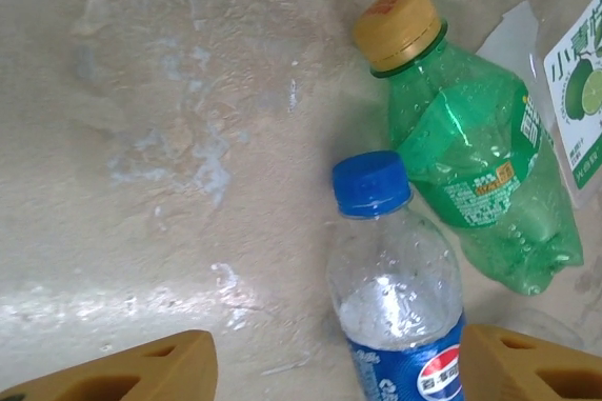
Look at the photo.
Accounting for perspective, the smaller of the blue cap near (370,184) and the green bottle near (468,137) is the blue cap.
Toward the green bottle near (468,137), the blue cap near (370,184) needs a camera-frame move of 3.6 centimetres right, 1.7 centimetres up and 0.5 centimetres back.
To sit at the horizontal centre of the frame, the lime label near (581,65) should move left.
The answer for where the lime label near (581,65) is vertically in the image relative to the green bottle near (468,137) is up.
